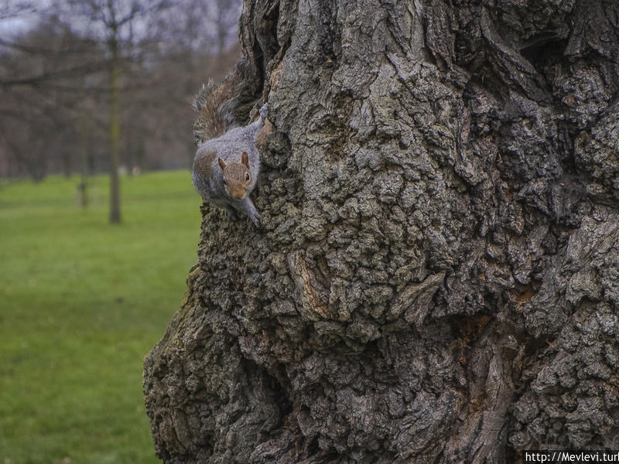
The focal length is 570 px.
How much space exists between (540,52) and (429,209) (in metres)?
0.64

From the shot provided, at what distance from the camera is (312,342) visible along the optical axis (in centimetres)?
182

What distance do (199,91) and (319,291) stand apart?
120 cm

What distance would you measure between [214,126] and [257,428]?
1241 mm

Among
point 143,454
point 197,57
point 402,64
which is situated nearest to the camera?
point 402,64

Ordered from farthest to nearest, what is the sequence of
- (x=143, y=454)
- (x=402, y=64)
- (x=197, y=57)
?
(x=197, y=57) → (x=143, y=454) → (x=402, y=64)

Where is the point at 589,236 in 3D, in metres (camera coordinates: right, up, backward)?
(0.82, -0.01, -1.66)

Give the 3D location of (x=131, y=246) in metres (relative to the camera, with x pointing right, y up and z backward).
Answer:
(-3.79, -0.31, -12.22)

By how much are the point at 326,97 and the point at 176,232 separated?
12961mm

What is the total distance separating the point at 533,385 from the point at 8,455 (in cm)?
349

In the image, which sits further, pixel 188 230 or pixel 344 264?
pixel 188 230

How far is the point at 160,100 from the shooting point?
40.9 ft

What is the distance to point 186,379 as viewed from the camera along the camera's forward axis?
2.08 meters

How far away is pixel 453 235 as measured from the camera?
1693 millimetres

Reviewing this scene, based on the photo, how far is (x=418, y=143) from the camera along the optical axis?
1.64m

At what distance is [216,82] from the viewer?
244 cm

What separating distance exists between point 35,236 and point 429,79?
49.8 ft

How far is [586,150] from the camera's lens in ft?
5.44

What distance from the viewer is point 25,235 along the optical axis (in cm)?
1520

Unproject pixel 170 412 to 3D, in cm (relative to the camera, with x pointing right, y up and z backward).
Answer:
(-52, -67, -213)

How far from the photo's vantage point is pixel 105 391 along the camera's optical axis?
4.86 metres

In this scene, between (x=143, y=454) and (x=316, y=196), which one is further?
(x=143, y=454)

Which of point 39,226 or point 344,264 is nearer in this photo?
point 344,264
